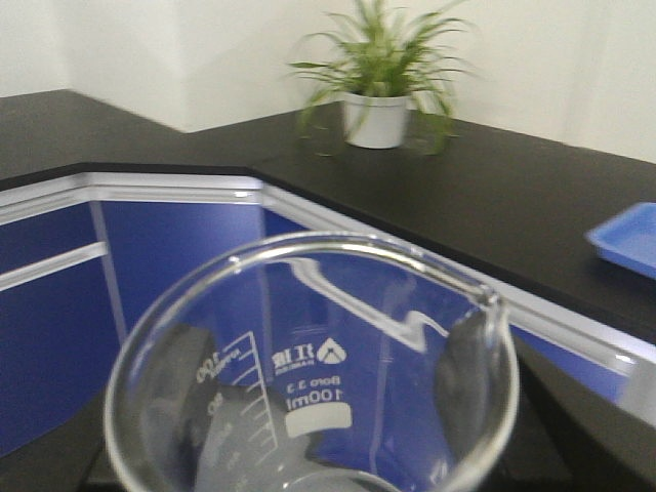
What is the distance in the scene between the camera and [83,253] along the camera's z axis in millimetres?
1181

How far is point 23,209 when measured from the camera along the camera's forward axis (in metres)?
1.059

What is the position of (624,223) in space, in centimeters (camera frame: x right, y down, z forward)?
(50.3, -0.9, 86.3)

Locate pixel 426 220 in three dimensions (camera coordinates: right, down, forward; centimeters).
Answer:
(18.0, -1.5, 91.5)

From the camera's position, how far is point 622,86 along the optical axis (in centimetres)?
125.4

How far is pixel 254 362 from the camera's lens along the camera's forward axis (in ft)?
0.391

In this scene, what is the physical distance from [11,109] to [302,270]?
172.2 cm

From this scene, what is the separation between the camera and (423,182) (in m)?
1.075

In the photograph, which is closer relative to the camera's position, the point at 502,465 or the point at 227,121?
the point at 502,465

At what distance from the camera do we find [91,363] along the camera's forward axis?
4.210ft

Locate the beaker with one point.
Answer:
(310, 363)

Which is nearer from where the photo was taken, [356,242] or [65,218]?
[356,242]

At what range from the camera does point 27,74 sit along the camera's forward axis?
170.3cm

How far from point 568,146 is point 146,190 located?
106.1 centimetres

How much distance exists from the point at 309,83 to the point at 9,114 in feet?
2.897

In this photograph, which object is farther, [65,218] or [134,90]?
[134,90]

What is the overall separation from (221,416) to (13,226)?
1.128 m

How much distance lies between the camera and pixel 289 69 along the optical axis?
1549mm
